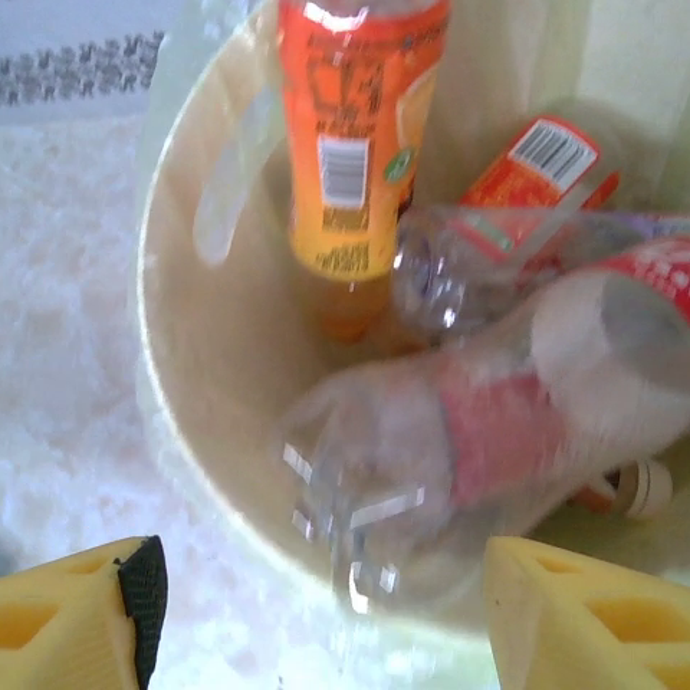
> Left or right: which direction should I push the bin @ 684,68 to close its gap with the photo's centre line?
left
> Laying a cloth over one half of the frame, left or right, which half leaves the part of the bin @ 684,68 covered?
right
